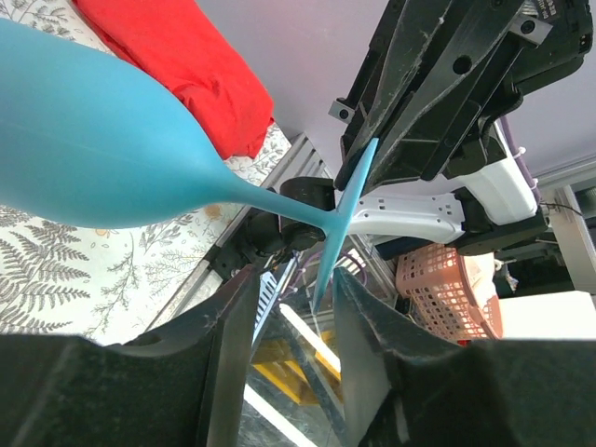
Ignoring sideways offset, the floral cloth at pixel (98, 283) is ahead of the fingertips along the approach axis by 109 millimetres.
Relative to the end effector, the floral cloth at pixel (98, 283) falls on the left.
